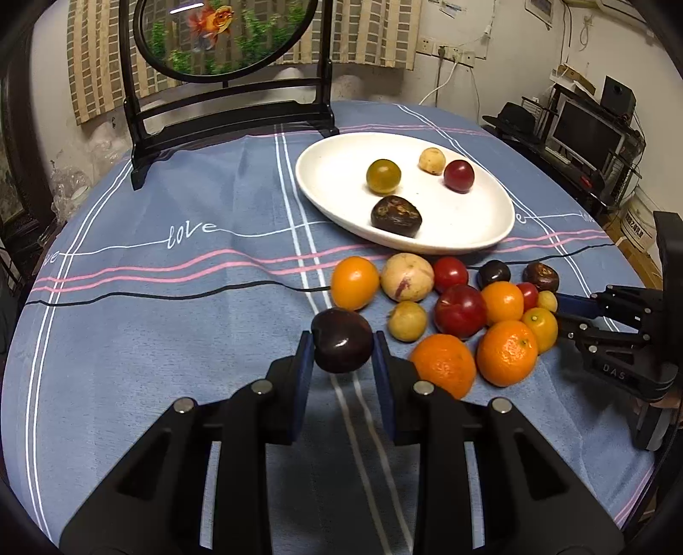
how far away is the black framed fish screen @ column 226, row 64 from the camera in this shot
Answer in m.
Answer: About 0.293 m.
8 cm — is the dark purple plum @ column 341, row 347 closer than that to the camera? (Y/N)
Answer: N
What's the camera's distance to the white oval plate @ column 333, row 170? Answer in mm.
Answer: Close to 310 mm.
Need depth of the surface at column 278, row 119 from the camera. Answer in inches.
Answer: I'd say 15.7 in.
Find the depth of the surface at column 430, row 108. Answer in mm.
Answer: Roughly 580 mm from the viewpoint.
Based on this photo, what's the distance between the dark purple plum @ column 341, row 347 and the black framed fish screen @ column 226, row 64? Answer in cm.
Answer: They're about 44.9 cm apart.
